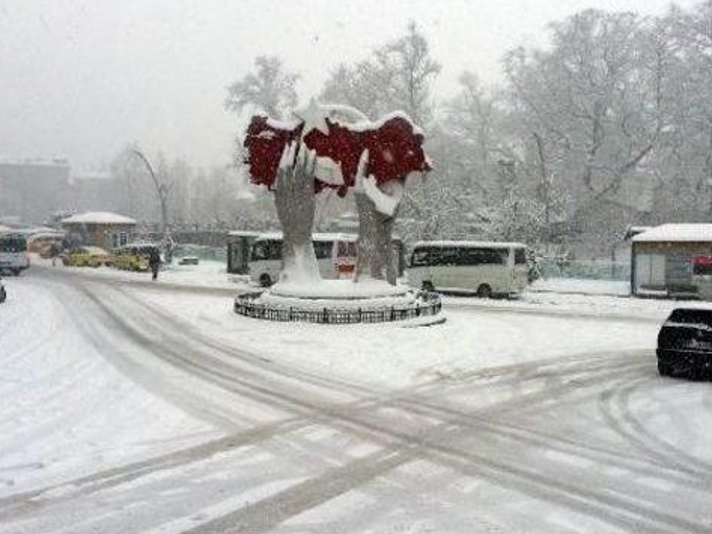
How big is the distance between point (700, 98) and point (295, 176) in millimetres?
31844

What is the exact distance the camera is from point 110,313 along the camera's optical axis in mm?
22901

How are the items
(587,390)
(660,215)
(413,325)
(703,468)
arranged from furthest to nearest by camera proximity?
1. (660,215)
2. (413,325)
3. (587,390)
4. (703,468)

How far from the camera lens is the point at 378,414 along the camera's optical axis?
1077 cm

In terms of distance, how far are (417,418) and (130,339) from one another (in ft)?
31.4

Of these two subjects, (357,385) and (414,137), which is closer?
(357,385)

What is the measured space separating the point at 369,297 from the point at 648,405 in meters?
10.8

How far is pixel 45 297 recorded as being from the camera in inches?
1078

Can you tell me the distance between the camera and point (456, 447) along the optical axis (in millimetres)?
9056

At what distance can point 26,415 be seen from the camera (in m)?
10.3

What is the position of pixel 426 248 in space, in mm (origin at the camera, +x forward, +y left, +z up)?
(33137, -3098, 787)

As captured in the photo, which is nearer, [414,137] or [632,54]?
[414,137]

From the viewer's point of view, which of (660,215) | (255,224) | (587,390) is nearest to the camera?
(587,390)

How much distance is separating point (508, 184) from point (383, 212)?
24.2 meters

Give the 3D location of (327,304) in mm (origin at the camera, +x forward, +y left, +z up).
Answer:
(20841, 784, -1037)

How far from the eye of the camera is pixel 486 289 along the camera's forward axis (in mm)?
31580

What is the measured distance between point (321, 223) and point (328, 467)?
54.6 metres

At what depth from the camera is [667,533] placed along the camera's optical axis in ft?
20.8

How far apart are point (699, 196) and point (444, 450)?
44484 mm

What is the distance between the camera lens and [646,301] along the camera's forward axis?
30.3 m

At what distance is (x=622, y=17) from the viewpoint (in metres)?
49.5

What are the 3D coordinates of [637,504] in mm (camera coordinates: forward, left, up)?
(7064, -2654, -2242)

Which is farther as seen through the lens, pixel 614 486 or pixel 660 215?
pixel 660 215
